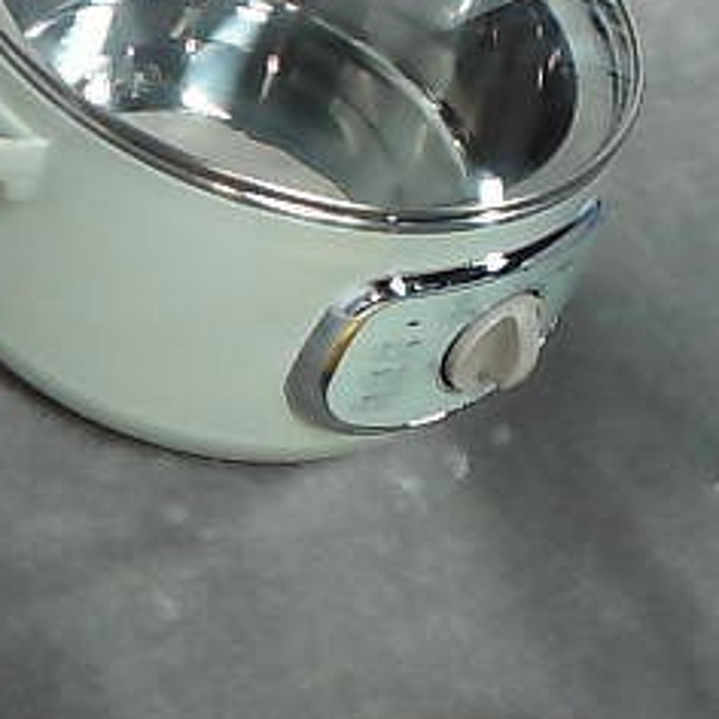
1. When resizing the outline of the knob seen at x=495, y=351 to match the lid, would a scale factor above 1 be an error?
No.
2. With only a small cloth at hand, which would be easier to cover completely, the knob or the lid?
The knob.
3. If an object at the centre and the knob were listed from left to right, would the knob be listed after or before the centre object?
After.
